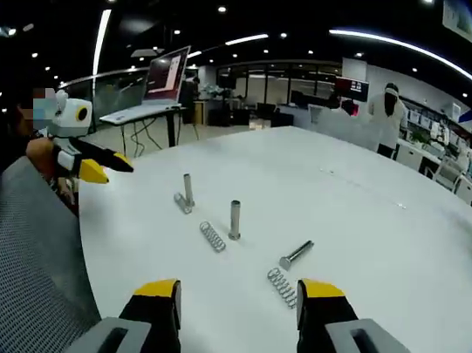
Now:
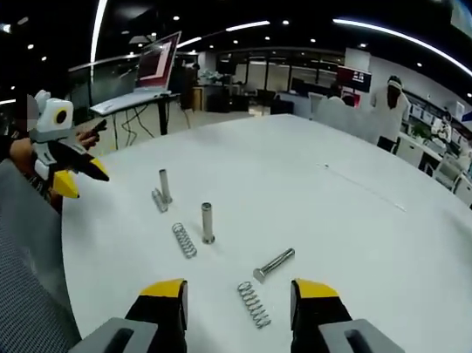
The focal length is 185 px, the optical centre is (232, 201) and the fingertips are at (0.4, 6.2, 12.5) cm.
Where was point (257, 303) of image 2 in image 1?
[287, 287]
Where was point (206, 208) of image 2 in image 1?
[235, 205]
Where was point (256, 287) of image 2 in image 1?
[284, 273]
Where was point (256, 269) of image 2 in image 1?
[282, 258]
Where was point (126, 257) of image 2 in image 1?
[154, 254]
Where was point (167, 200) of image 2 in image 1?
[190, 203]
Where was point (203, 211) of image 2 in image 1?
[232, 208]
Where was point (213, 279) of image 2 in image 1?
[243, 269]
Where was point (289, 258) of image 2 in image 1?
[308, 249]
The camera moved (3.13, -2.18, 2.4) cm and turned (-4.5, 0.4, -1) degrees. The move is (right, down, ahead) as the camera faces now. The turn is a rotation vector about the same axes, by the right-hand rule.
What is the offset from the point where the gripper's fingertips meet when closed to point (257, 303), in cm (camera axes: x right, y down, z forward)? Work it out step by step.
In image 1: (287, 287)
Lens distortion: too large to triangulate
Estimated depth ≈ 16.8 cm
Right of the camera ≈ 2.6 cm
Down from the camera ≈ 10.6 cm
From the fingertips = (right, down, depth) − fingertips = (2.6, 10.6, 16.8) − (0.4, 6.2, 12.5) = (2.2, 4.4, 4.3) cm
Between the fingers? no
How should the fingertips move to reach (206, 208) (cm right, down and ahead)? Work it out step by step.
In image 1: (235, 205)
Lens distortion: small
With the camera's turn undone = (235, 205) rotated by (4.5, -0.4, 1) degrees = (234, 190)
Shift in x = 234 − 206 = 28 px
Pixels from centre = 234 − 232 = 2 px
Depth = (focal length × move right − pixels from centre × move ahead) ÷ shift = (185 × 3.13 − 2 × 2.4) ÷ 28 = (579.05 − 4.8) ÷ 28 = 574.25 ÷ 28 = 20.5 cm
Right of the camera = (x − centre x) × depth ÷ focal length = (206 − 232) × 20.5 ÷ 185 = -2.9 cm
Down from the camera = (y − centre y) × depth ÷ focal length = (208 − 201) × 20.5 ÷ 185 = 0.8 cm
From the fingertips = (right, down, depth) − fingertips = (-2.9, 0.8, 20.5) − (0.4, 6.2, 12.5) = (-3.3, -5.4, 8.0) cm
Between the fingers? no
